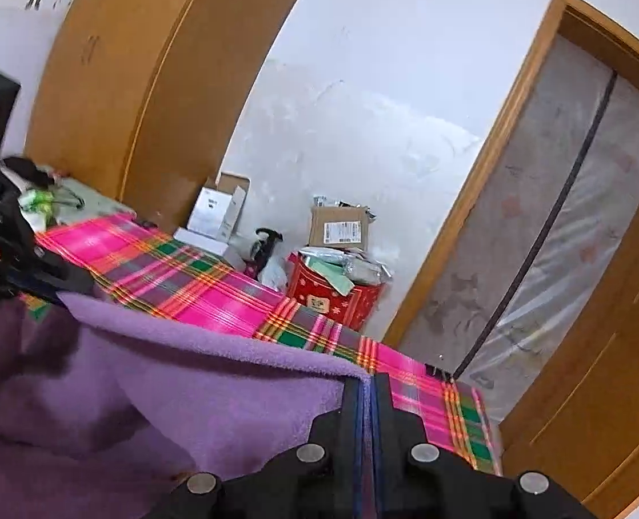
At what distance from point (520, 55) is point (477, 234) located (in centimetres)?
81.6

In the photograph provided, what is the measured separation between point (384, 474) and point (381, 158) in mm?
1286

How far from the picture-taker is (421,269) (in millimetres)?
1308

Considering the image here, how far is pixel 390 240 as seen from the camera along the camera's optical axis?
1.322 meters

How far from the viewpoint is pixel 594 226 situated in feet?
4.160

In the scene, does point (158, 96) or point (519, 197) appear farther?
point (519, 197)

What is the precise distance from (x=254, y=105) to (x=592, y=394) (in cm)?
176.0

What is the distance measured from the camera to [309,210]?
1392 mm

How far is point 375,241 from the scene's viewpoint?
134.1cm

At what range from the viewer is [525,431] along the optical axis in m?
1.278

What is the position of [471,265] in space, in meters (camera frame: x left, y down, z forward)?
(-0.684, 0.021, 1.491)

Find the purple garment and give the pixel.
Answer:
(103, 438)

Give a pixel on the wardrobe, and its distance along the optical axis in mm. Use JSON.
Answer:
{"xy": [160, 39], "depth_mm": 809}

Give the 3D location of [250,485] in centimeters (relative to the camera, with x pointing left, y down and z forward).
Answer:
(1.8, 5.0, 6.7)

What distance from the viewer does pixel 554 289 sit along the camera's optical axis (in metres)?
1.395

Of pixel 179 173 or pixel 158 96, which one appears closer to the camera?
pixel 158 96

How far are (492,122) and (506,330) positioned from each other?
0.993 metres

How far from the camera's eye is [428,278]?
1.308m

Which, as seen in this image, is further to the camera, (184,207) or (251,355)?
(184,207)
